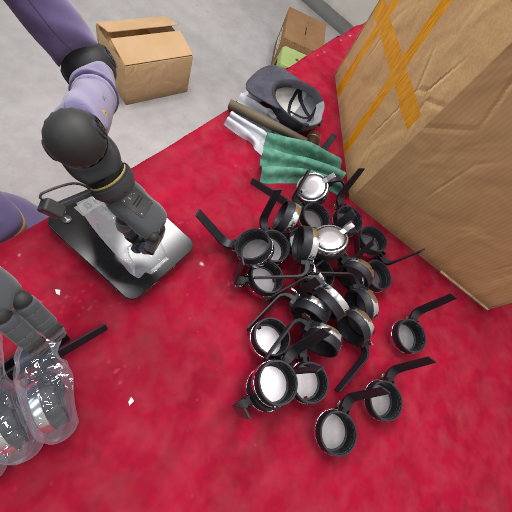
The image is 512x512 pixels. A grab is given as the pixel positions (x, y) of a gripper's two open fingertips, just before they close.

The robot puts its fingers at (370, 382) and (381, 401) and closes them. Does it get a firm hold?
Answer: No

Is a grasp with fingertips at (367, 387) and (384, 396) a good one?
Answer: No

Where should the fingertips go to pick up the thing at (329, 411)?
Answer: [[375, 403], [376, 381]]

